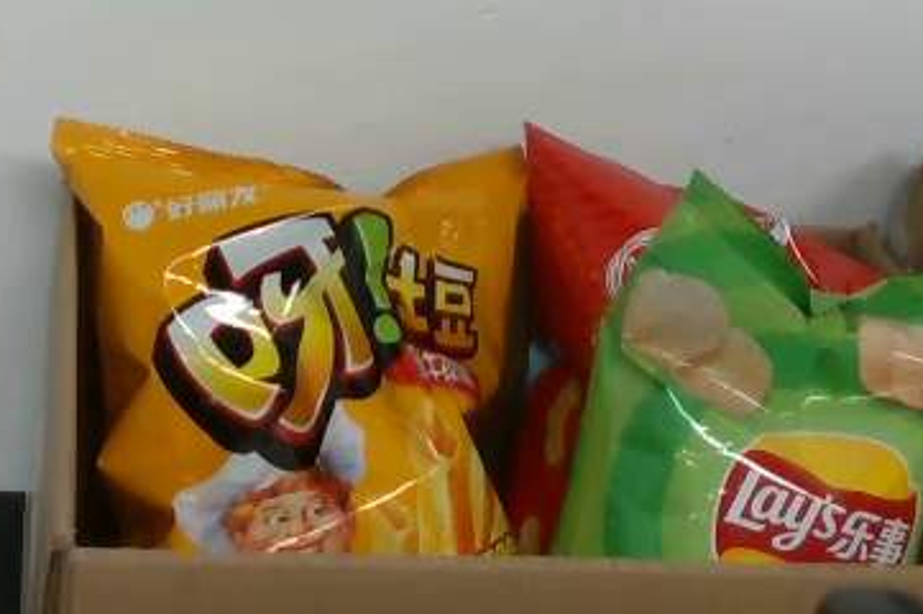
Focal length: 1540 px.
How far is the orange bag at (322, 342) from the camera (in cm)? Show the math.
Actual size ≈ 14.6 cm
Edges: (101, 334), (505, 349)
Size in pixels = √((505 - 101)² + (349 - 334)²) = 404 px
Depth = focal length × actual size / size in pixels = 1540 × 14.6 / 404 = 55.7 cm
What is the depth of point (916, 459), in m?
0.474
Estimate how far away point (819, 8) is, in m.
0.575
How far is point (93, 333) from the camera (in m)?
0.550
